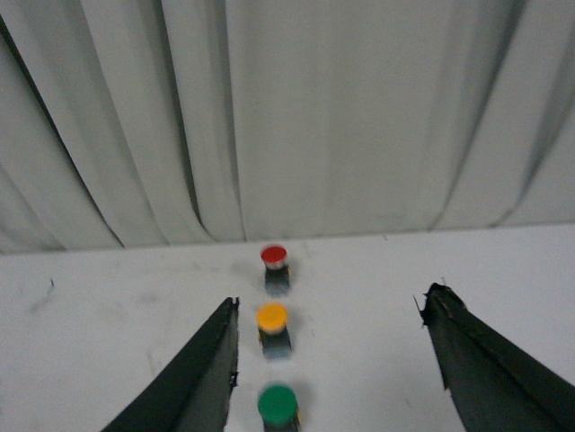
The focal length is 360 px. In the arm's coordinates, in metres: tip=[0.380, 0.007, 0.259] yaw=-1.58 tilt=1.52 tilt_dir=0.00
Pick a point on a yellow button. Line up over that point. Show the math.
Yellow button: at (272, 314)
Going straight down, the gripper lands: below the image
Error right in the image ~ -0.045 m
Error up in the image ~ 0.225 m
Image right, in the arm's axes = (cos(yaw), sin(yaw)) = (cos(-1.58), sin(-1.58)) = (-0.009, -1.000)
Image up, in the arm's axes = (-sin(yaw), cos(yaw)) = (1.000, -0.009)
Move = error right * image right + error up * image up = -0.045 * (-0.009, -1.000) + 0.225 * (1.000, -0.009) = (0.225, 0.043) m
Goal = tip + move = (0.380, 0.007) + (0.225, 0.043) = (0.605, 0.050) m
Length of the move = sqrt(0.225**2 + 0.043**2) = 0.229 m
Lined up to begin with (within 0.02 m)? 0.229 >= 0.02, so no
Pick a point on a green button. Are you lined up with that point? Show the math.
Green button: at (276, 404)
Going straight down, the gripper lands: below the image
Error right in the image ~ -0.038 m
Error up in the image ~ 0.118 m
Image right, in the arm's axes = (cos(yaw), sin(yaw)) = (cos(-1.58), sin(-1.58)) = (-0.009, -1.000)
Image up, in the arm's axes = (-sin(yaw), cos(yaw)) = (1.000, -0.009)
Move = error right * image right + error up * image up = -0.038 * (-0.009, -1.000) + 0.118 * (1.000, -0.009) = (0.118, 0.037) m
Goal = tip + move = (0.380, 0.007) + (0.118, 0.037) = (0.498, 0.044) m
Length of the move = sqrt(0.118**2 + 0.037**2) = 0.124 m
Lined up (within 0.02 m)? 0.124 >= 0.02, so no
